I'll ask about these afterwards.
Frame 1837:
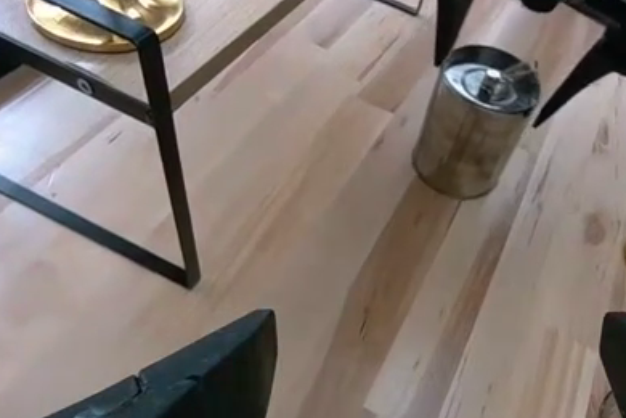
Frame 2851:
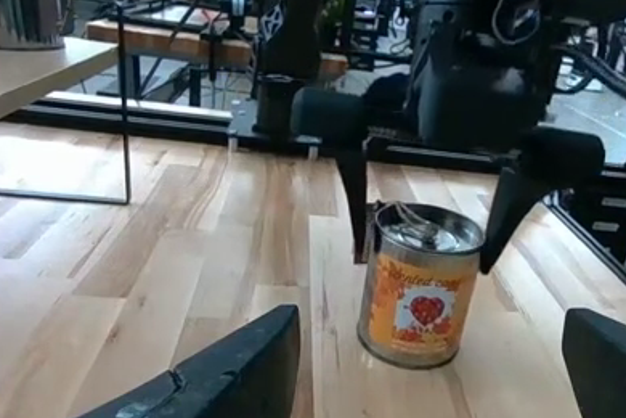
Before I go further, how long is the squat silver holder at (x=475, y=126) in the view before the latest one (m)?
~0.116 meters
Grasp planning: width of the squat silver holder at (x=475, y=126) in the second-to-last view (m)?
~0.071 meters
